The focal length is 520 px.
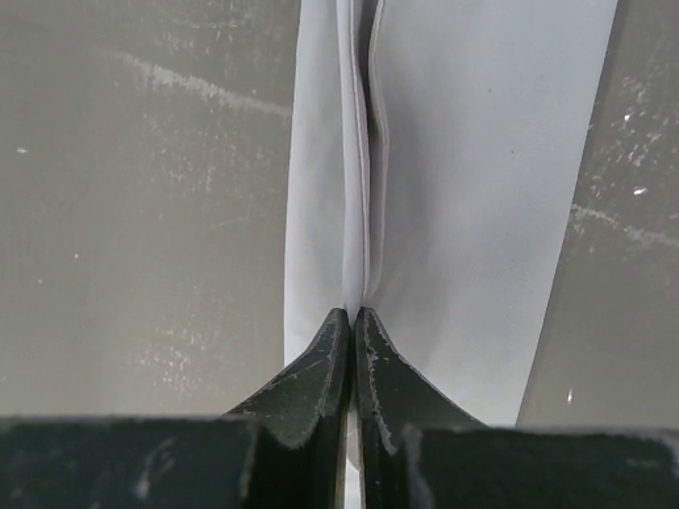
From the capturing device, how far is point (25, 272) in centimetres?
20.3

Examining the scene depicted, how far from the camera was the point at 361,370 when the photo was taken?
0.098 metres

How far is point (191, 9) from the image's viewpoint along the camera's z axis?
0.146 m

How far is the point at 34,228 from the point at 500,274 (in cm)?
16.6

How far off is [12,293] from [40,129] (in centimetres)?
7.3

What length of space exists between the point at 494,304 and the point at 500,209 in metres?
0.031

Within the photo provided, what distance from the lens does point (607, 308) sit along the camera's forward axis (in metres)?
0.152

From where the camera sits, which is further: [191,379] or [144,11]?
[191,379]

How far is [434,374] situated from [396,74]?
97mm

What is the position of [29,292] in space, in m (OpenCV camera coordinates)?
(-0.121, 0.015, 0.207)

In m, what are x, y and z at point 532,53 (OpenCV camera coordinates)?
(0.049, -0.051, 0.127)

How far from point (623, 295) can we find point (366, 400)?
0.338 ft

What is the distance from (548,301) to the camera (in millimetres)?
155

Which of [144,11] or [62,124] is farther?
[62,124]

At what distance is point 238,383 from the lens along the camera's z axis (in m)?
0.200

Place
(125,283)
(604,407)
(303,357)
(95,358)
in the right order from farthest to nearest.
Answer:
(95,358) → (125,283) → (604,407) → (303,357)

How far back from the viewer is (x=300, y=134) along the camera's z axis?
0.152 m

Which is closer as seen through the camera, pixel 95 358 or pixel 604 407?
pixel 604 407

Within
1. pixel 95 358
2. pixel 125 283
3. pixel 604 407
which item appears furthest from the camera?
pixel 95 358

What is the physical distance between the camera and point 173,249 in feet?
0.596

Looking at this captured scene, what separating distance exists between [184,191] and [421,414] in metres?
0.122

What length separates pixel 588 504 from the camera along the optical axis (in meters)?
0.030

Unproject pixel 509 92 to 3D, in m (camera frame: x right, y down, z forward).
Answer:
(0.045, -0.042, 0.132)
